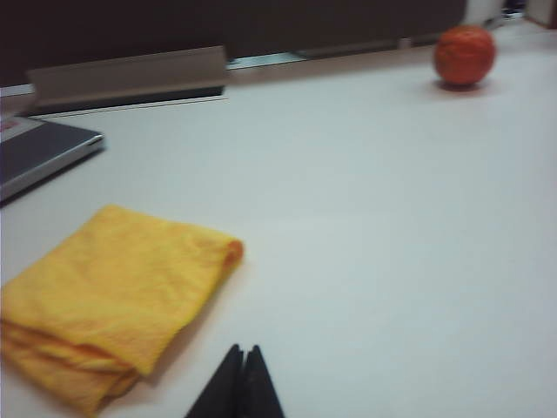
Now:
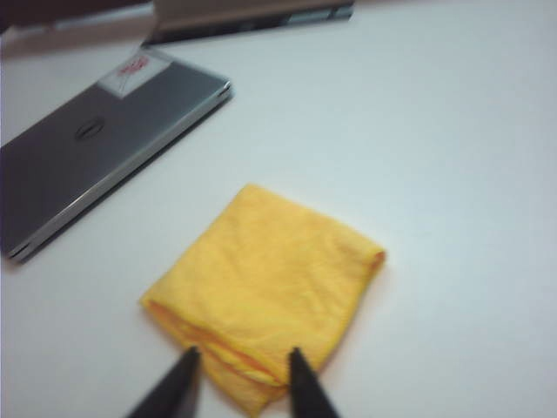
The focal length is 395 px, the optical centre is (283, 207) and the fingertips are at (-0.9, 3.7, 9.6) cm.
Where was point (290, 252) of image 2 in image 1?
[148, 256]
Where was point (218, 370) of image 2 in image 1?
[49, 372]
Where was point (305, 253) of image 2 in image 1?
[164, 255]
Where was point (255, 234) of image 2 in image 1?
[111, 245]
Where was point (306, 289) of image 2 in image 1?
[161, 283]
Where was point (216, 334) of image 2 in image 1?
[51, 332]
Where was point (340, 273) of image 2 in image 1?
[198, 265]
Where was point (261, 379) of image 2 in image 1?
[100, 365]
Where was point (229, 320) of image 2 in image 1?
[68, 316]
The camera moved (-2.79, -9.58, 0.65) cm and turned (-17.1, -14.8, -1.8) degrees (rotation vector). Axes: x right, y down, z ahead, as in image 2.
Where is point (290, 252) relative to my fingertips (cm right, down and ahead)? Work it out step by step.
In image 1: (148, 256)
Lens distortion: small
With the camera's turn undone = (148, 256) rotated by (17.1, 14.8, 1.8) degrees = (255, 135)
Shift in y = 135 − 252 = -117 px
Pixels from centre = 135 − 207 = -72 px
Depth = (focal length × move down − pixels from centre × move ahead) / shift = (395 × (-9.58) − (-72) × 0.65) / (-117) = (-3784.1 − (-46.8)) / (-117) = -3737.3 / (-117) = 31.9 cm
Right of the camera = (x − centre x) × depth / focal length = (290 − 283) × 31.9 / 395 = 0.6 cm
Down from the camera = (y − centre y) × depth / focal length = (252 − 207) × 31.9 / 395 = 3.6 cm
From the fingertips = (right, down, depth) − fingertips = (0.6, 3.6, 31.9) − (-0.9, 3.7, 9.6) = (1.5, -0.1, 22.3) cm
If I closed now, would that point be between the fingertips? no
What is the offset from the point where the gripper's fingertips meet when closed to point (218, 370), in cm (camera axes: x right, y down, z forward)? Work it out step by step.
In image 1: (49, 372)
Lens distortion: small
With the camera's turn undone = (49, 372) rotated by (17.1, 14.8, 1.8) degrees = (179, 231)
Shift in y = 231 − 370 = -139 px
Pixels from centre = 231 − 207 = 24 px
Depth = (focal length × move down − pixels from centre × move ahead) / shift = (395 × (-9.58) − 24 × 0.65) / (-139) = (-3784.1 − 15.6) / (-139) = -3799.7 / (-139) = 27.3 cm
Right of the camera = (x − centre x) × depth / focal length = (218 − 283) × 27.3 / 395 = -4.5 cm
Down from the camera = (y − centre y) × depth / focal length = (370 − 207) × 27.3 / 395 = 11.3 cm
From the fingertips = (right, down, depth) − fingertips = (-4.5, 11.3, 27.3) − (-0.9, 3.7, 9.6) = (-3.6, 7.6, 17.7) cm
If I closed now, would that point be between the fingertips? no
